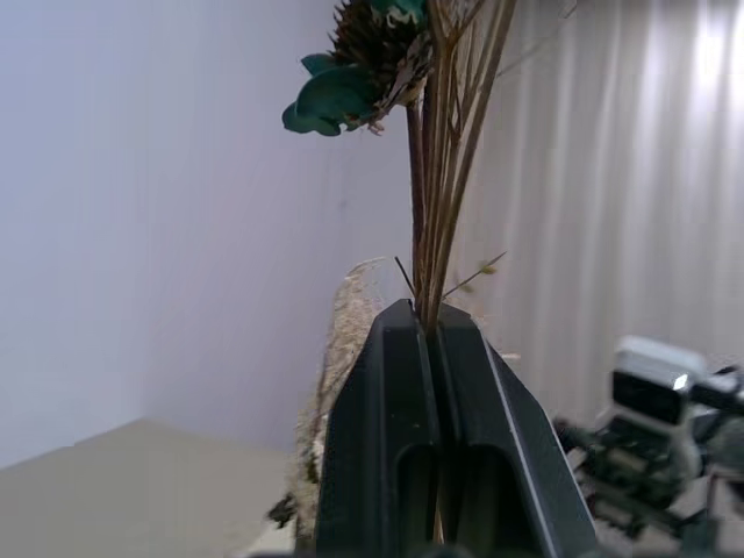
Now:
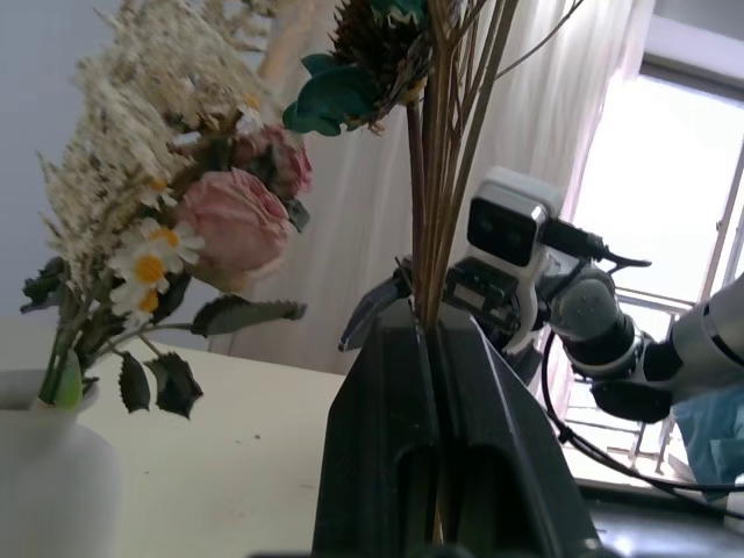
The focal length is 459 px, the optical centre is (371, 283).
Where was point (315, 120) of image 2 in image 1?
on the gripper
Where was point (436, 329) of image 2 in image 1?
on the gripper
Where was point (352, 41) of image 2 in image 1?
on the gripper
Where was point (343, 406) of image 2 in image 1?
on the gripper
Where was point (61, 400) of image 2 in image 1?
out of view
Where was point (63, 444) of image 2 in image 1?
out of view
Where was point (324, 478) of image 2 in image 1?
on the gripper
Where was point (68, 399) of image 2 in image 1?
out of view
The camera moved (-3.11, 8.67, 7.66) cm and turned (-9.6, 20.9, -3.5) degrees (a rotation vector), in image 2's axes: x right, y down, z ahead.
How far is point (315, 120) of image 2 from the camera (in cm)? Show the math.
Same point in image 1: it moves with the camera, so can't triangulate
Depth by eye ~ 10.2 cm
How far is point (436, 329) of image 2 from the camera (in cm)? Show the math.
Same point in image 1: it moves with the camera, so can't triangulate
Depth by eye ~ 7.8 cm
